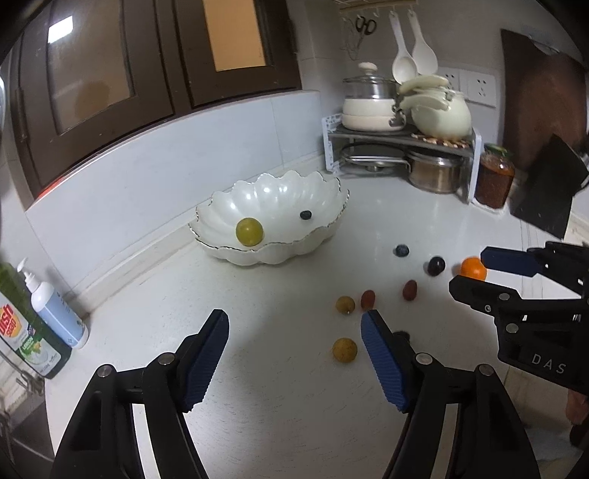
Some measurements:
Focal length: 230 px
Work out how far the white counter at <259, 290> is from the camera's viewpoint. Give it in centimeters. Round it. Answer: I'd say 33cm.
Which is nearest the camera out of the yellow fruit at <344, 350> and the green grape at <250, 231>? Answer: The yellow fruit is closer.
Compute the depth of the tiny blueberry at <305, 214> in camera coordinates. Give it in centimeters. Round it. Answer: It's roughly 45cm from the lens.
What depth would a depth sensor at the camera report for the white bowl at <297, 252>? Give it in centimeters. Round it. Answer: Estimated at 34cm.
